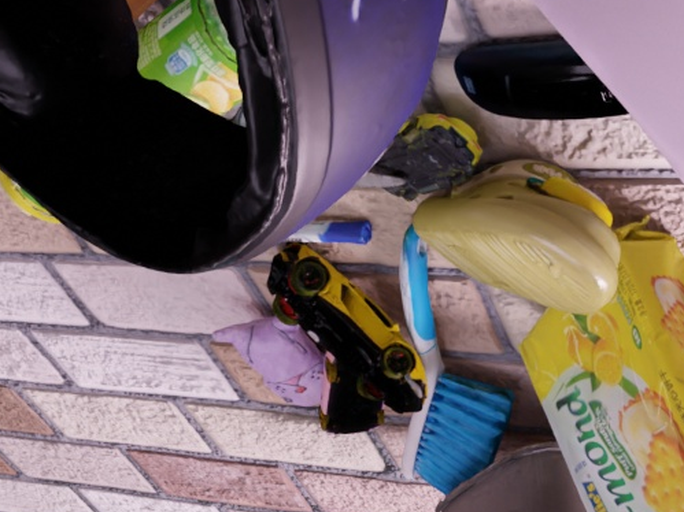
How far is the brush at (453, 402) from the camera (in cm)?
95.4
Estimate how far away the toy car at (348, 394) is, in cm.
99.8
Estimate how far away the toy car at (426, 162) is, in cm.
77.7
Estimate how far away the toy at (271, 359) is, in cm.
100.8
